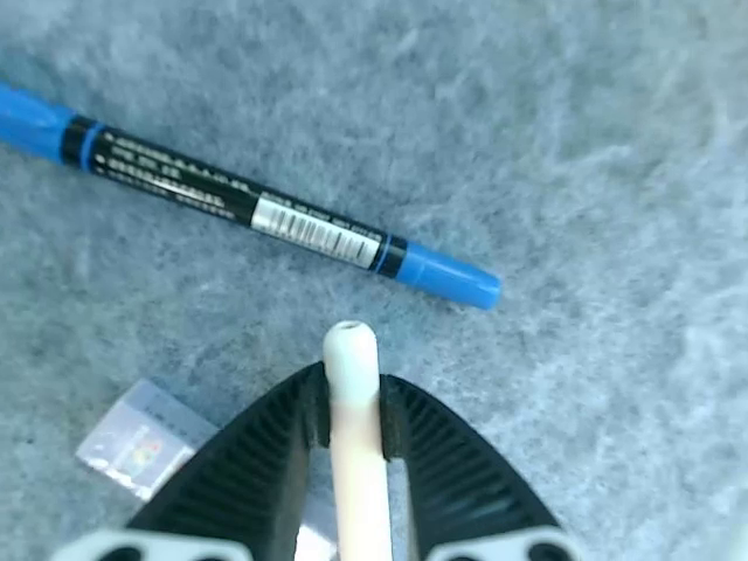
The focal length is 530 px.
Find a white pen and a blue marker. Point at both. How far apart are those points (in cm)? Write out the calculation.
White pen: pixel (352, 352), depth: about 11.4 cm
Blue marker: pixel (270, 215), depth: about 11.5 cm
Offset across the image: about 3.5 cm
Depth offset = 11.5 - 11.4 = 0.1 cm
Distance = sqrt(offset across the image^2 + depth offset^2) = sqrt(3.5^2 + 0.1^2) = 3.5 cm
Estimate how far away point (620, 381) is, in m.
0.143
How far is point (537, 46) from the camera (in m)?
0.127
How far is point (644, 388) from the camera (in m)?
0.144
